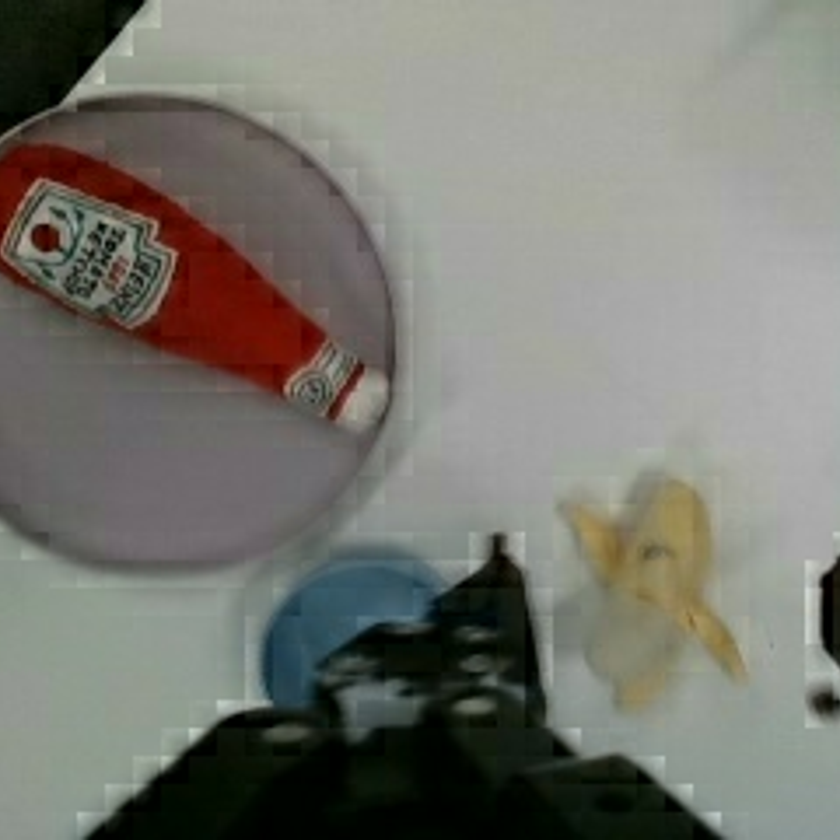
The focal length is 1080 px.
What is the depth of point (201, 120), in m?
0.55
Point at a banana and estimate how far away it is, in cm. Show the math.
Pixel: (638, 603)
Edge pixels: (626, 496), (671, 683)
Span in the image = √((671 − 626)² + (683 − 496)²) = 192 px
Real span ≈ 10.1 cm
Distance from the camera = focal length × real span ÷ span in the image = 1080 × 10.1 ÷ 192 = 56.8 cm
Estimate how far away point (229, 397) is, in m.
0.56
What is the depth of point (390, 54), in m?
0.57
